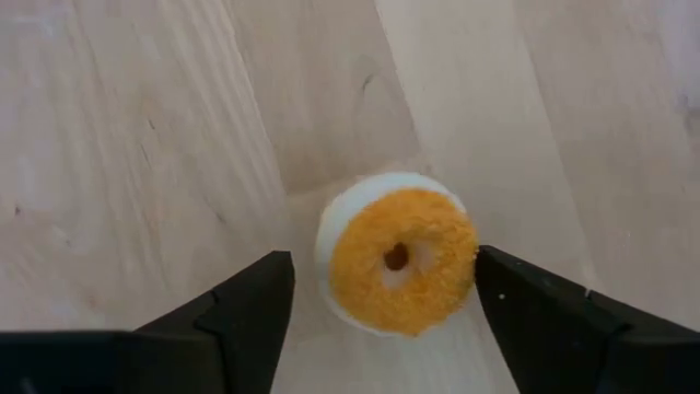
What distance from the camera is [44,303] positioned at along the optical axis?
4.40 inches

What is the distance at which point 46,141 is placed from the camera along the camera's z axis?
0.368ft

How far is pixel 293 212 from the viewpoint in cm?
11.6

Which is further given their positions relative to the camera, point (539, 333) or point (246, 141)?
point (246, 141)

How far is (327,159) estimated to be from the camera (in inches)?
4.57

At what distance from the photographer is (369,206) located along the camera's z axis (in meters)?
0.10

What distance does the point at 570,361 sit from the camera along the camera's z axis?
0.07 m

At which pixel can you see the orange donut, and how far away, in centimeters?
(399, 266), 10.1 centimeters

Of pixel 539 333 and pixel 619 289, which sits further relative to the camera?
pixel 619 289

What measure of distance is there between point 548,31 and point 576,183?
5.3cm

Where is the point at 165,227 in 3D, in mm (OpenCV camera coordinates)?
(-60, 9, 114)

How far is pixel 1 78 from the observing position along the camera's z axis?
0.366 feet

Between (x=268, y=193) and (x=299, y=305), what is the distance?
0.04m

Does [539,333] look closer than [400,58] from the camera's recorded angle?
Yes

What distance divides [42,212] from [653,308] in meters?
0.21

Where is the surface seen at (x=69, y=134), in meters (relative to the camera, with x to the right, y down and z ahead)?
(-0.091, -0.021, 0.112)

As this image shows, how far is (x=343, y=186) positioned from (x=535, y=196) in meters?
0.07

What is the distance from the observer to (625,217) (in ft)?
0.40
